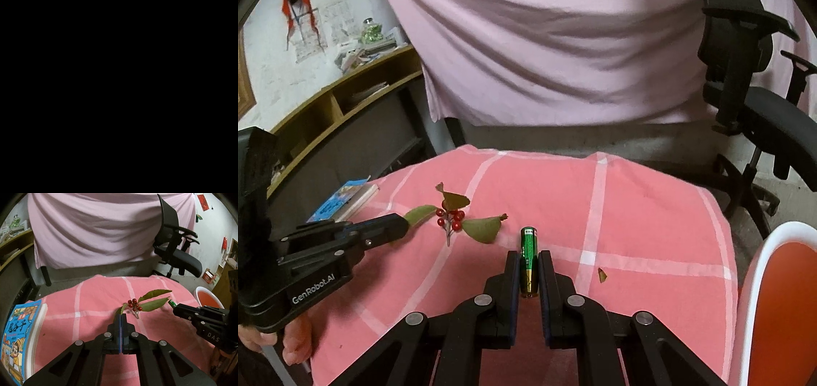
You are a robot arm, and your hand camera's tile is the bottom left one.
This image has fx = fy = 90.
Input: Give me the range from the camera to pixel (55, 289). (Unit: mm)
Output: The camera is 867 mm from pixel (55, 289).
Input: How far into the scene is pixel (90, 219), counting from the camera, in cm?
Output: The depth is 52.2 cm.
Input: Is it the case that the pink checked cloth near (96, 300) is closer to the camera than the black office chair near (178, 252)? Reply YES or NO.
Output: YES
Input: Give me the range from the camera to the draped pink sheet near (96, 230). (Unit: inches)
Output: The depth is 24.3 in.
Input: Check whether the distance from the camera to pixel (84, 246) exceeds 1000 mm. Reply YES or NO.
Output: NO
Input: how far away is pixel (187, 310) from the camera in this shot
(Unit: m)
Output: It's roughly 0.122 m from the lens.
